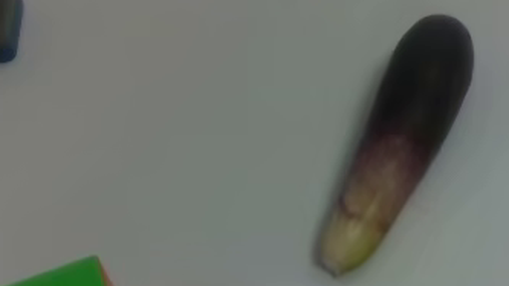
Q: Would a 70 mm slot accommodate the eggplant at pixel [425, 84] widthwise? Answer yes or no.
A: Yes.
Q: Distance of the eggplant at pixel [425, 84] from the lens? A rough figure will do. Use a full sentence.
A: Measured from the camera, the eggplant at pixel [425, 84] is 45 cm away.
